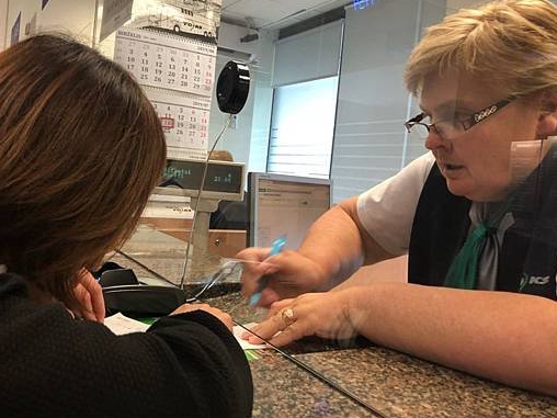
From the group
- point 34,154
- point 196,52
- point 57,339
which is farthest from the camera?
point 196,52

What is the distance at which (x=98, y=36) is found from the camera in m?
1.29

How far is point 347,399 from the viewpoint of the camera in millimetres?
505

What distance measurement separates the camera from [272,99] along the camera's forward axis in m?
1.59

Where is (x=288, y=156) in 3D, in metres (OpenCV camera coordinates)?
(0.03, -0.17, 1.70)

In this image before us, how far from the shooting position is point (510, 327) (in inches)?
22.9

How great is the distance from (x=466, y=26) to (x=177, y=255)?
0.83 m

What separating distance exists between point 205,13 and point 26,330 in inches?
43.0

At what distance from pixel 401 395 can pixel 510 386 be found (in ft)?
0.47

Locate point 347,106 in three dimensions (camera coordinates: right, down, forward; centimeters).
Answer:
(24, -36, 182)

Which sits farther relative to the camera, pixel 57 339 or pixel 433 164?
pixel 433 164

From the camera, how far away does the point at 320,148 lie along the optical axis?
1.84m

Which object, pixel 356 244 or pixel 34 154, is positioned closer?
pixel 34 154

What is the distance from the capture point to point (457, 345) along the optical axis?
23.8 inches

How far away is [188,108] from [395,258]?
2.06 feet

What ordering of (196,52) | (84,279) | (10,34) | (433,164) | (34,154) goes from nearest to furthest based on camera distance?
1. (34,154)
2. (84,279)
3. (433,164)
4. (196,52)
5. (10,34)

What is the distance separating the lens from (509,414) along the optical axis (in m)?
0.52

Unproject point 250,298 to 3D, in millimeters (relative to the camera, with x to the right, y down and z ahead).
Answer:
(-51, 162, 942)

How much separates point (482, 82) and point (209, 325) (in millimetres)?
581

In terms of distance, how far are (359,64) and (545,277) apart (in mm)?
1209

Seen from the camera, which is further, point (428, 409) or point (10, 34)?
point (10, 34)

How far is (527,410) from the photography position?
530mm

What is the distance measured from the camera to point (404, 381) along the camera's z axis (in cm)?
58
